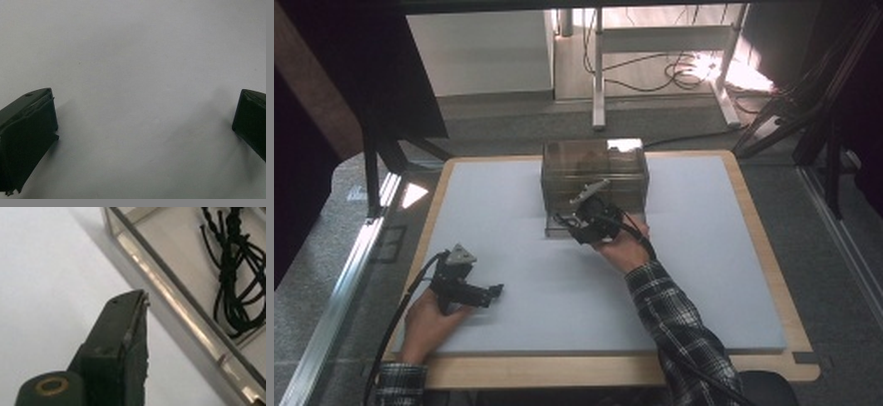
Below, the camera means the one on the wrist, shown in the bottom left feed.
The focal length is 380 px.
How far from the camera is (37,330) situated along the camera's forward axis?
15.7 cm

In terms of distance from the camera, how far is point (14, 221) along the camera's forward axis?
176 mm

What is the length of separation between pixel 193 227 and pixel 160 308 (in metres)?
0.04

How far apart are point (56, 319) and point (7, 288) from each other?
25mm

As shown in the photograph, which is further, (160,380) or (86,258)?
(86,258)

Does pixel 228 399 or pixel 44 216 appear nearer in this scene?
pixel 228 399

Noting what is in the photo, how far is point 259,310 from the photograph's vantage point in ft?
0.51

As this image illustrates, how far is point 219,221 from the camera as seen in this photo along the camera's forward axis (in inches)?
6.40

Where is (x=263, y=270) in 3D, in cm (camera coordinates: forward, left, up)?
(15.7, -5.6, 1.5)

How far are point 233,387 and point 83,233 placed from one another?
9.2 cm

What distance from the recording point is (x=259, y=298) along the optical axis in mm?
154

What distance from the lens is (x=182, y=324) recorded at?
15.4cm

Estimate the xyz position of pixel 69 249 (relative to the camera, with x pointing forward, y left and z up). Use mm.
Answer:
(170, 27, 25)

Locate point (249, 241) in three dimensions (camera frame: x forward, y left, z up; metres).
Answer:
(0.166, -0.053, 0.030)

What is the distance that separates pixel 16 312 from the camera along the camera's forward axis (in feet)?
0.53

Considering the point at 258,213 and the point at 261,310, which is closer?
the point at 261,310

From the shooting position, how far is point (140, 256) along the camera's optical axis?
165 mm

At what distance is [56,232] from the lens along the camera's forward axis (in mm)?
173

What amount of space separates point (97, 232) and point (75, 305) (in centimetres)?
3.6

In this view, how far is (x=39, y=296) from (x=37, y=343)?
0.02 metres
